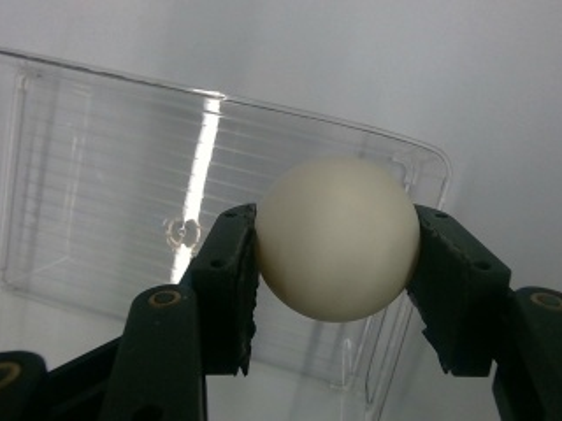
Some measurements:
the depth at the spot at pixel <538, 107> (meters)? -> Maybe 0.197 m.
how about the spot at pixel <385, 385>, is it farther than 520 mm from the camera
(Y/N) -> N
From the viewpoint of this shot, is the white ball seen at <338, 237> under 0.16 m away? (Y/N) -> Y
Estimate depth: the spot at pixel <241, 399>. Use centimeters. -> I'd say 25.3 cm.
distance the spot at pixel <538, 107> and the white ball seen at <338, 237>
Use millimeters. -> Roughly 181 mm.
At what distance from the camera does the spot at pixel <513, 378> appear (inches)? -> Its depth is about 2.5 in.
